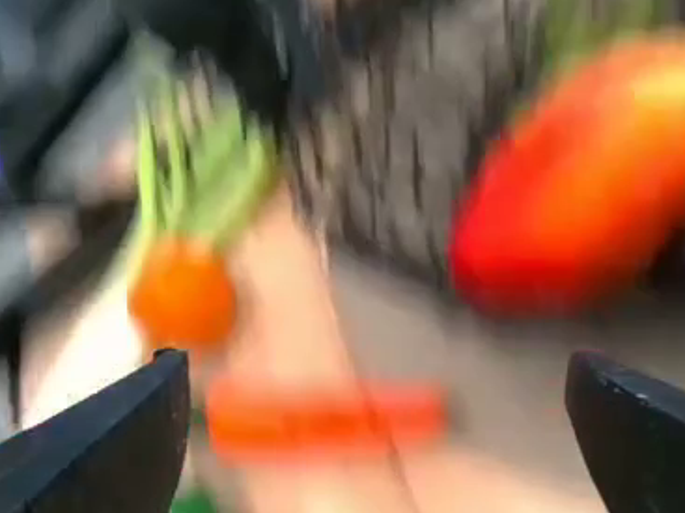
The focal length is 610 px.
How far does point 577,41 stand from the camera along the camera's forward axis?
28.3cm

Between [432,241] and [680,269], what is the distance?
134 millimetres

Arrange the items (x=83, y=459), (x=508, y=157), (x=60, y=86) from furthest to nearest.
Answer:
1. (x=60, y=86)
2. (x=508, y=157)
3. (x=83, y=459)

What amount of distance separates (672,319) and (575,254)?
84mm

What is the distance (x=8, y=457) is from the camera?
65 millimetres

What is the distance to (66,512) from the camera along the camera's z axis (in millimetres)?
63

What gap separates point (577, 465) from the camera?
0.859ft

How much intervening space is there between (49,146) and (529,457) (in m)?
0.64

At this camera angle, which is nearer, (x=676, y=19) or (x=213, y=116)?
(x=676, y=19)

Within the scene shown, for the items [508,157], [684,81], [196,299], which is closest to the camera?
[684,81]

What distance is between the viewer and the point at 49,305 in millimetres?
570

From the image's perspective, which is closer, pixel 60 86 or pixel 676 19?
pixel 676 19

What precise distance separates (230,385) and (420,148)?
0.20 metres

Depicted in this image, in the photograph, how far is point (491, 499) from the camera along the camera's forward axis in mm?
276

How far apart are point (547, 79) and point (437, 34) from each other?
6.08 inches

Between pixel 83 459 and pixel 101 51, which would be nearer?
pixel 83 459

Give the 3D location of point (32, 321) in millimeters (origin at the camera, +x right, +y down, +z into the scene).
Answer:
(-303, 64, 581)

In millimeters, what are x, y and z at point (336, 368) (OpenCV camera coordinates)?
(-4, 67, 361)

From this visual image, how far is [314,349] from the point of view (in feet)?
1.24

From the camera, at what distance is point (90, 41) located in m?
0.68

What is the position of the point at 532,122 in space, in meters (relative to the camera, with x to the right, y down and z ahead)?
(0.072, -0.051, 0.232)

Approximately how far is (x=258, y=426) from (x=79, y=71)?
52.2 cm

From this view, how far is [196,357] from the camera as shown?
0.44 metres
